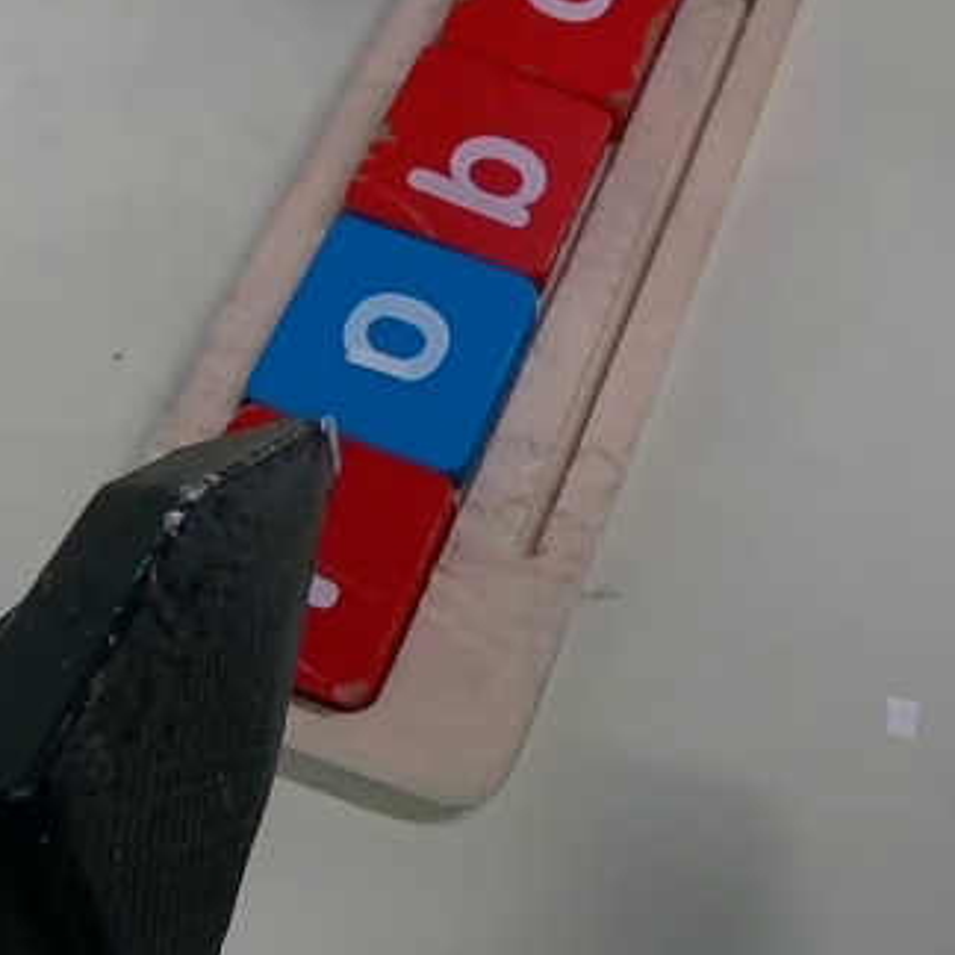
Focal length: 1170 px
Q: Estimate depth: the blue block at pixel (402, 340). Report lengths in millimetres.
A: Estimated at 157 mm.
Q: From where this photo was taken, how far away is the wooden tray at pixel (440, 738) (millimetres)?
A: 143 mm from the camera.
Q: For a two-finger grasp, how wide is the blue block at pixel (402, 340) (millimetres)?
A: That'd be about 31 mm.
Q: Please give distance of the wooden tray at pixel (440, 738) from the blue block at pixel (402, 340). Report lengths in millimetres.
A: roughly 52 mm
